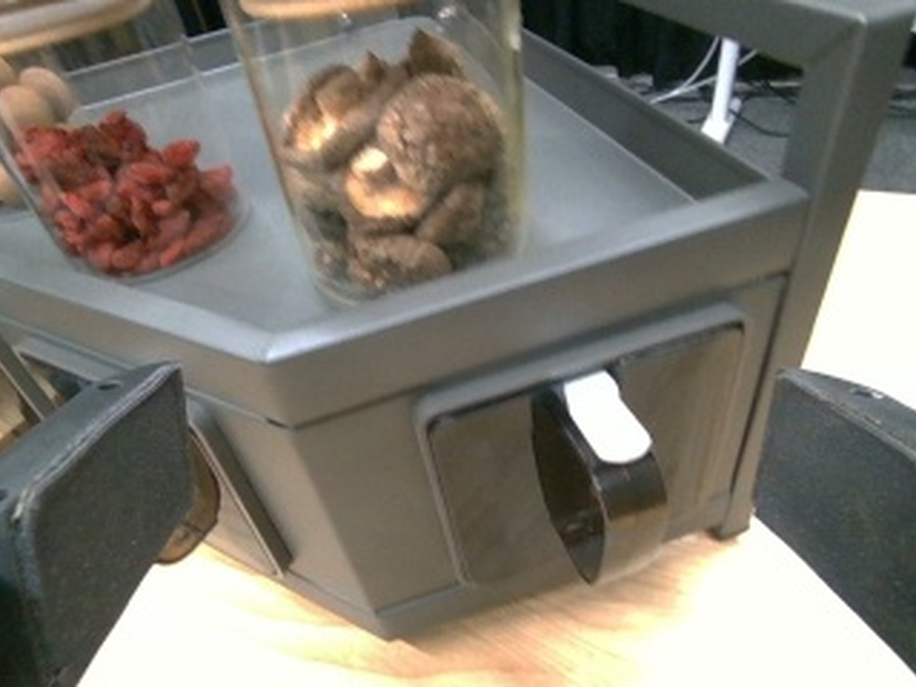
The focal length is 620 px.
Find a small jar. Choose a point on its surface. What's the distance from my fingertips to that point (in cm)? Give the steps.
Where the fingertips would meet: pixel (466, 379), depth ≈ 11.2 cm
Small jar: pixel (385, 78), depth ≈ 12.5 cm
Forward = object depth - fingertip depth = 12.5 - 11.2 = 1.3 cm
Right of the fingertips ≈ -1.5 cm
Down from the fingertips ≈ -6.0 cm
Straight-line distance = √(forward² + right² + down²) = √(1.3² + (-1.5)² + (-6.0)²) = 6.3 cm
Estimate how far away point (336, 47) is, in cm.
12.0
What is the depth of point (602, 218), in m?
0.178
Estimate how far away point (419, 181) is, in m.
0.139
